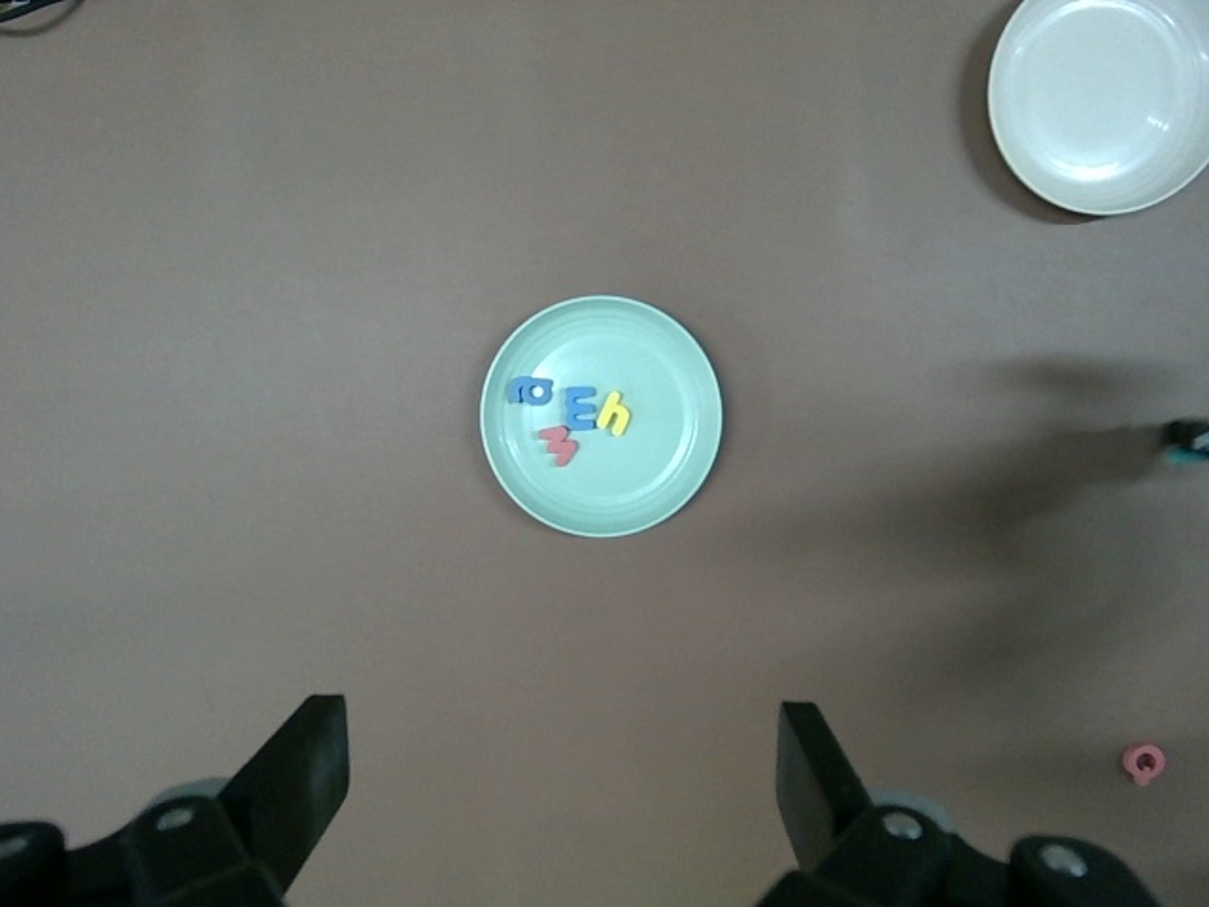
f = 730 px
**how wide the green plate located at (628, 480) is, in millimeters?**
200 millimeters

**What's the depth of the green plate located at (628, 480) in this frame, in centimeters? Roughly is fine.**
63 centimeters

